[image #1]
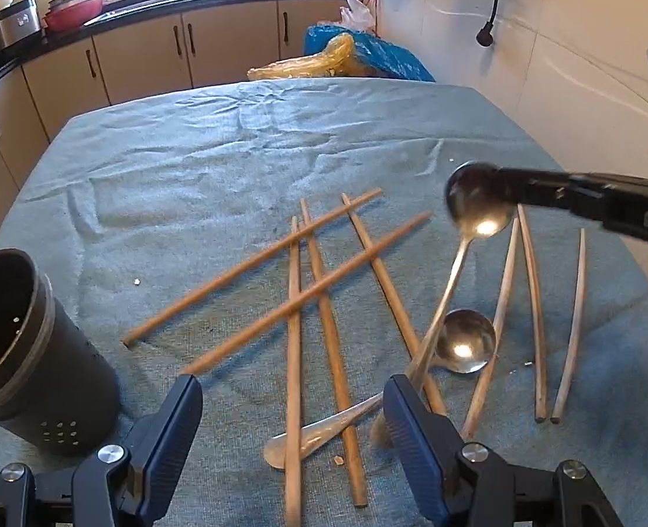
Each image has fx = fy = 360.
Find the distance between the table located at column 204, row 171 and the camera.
Somewhere near 340 mm.
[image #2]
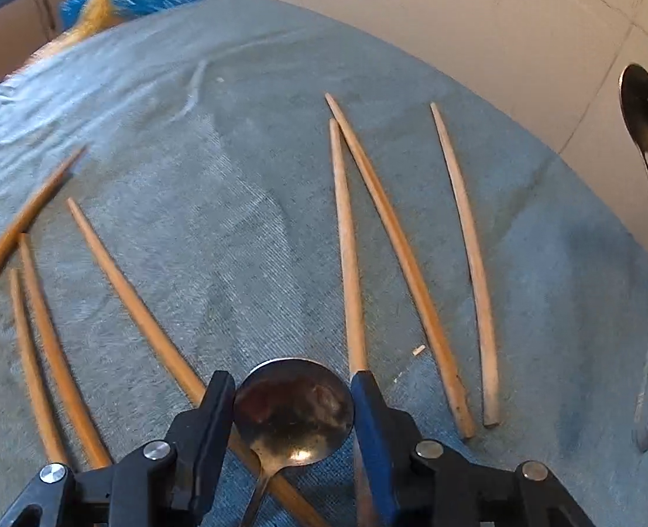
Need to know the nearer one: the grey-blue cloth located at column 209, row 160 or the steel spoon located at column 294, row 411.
It's the steel spoon.
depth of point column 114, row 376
It's roughly 128 mm from the lens.
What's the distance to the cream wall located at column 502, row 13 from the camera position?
About 293 mm.
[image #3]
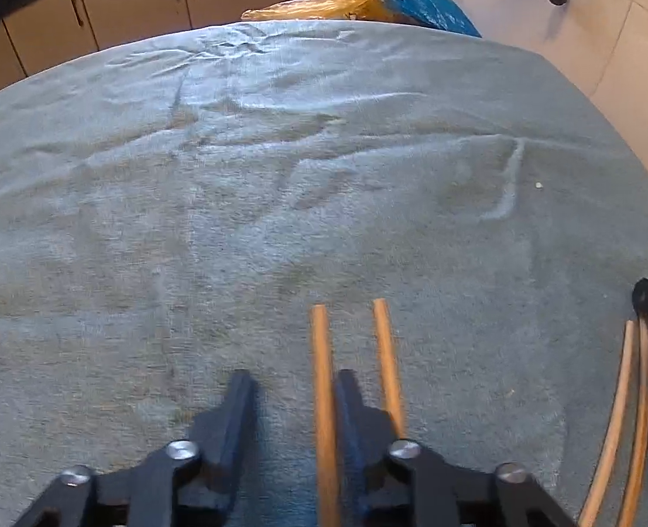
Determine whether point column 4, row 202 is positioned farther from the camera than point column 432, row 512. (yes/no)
yes
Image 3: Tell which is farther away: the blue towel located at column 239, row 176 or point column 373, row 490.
The blue towel located at column 239, row 176, it's more distant.
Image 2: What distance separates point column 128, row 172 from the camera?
The camera is 191 mm from point column 128, row 172.
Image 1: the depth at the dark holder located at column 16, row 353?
Somewhere near 100 mm.
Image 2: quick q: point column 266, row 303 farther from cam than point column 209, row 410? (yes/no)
yes
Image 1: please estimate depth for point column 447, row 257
It's roughly 281 mm from the lens.
